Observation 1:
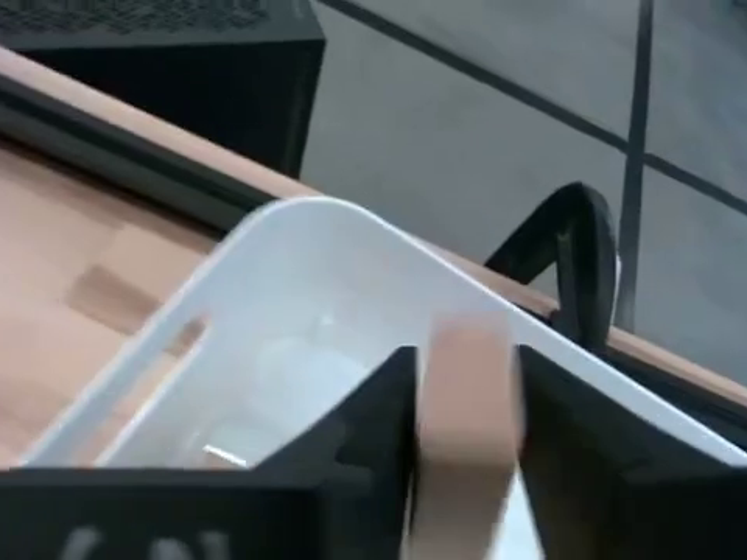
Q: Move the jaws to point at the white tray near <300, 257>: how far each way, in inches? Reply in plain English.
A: Move 1.7 inches left and 0.4 inches up to align with the white tray near <300, 257>.
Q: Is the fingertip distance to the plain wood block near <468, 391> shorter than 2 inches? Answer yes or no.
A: yes
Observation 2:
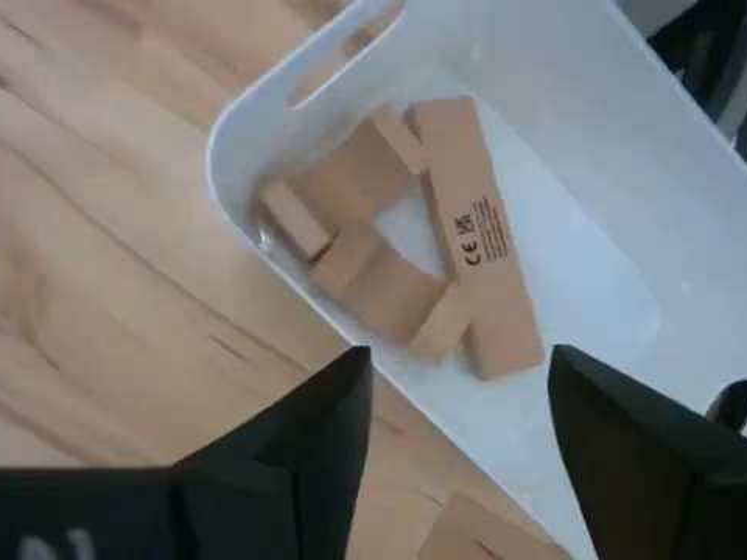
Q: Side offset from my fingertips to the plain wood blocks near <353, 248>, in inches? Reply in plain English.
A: Maybe 1.4 inches left.
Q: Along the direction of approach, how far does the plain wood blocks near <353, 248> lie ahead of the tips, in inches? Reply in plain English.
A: Still 3.9 inches.
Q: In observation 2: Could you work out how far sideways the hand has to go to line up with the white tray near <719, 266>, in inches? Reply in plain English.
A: 4.5 inches right to line up with the white tray near <719, 266>.
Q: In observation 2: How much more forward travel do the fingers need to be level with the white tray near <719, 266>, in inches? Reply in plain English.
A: Roughly 3.9 inches ahead of the tips.
